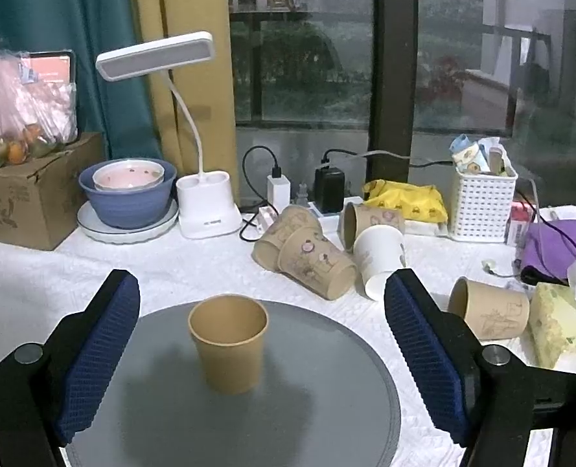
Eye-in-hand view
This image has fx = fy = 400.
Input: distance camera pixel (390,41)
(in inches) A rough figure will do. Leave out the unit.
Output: 25
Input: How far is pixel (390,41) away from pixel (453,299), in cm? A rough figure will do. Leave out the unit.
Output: 45
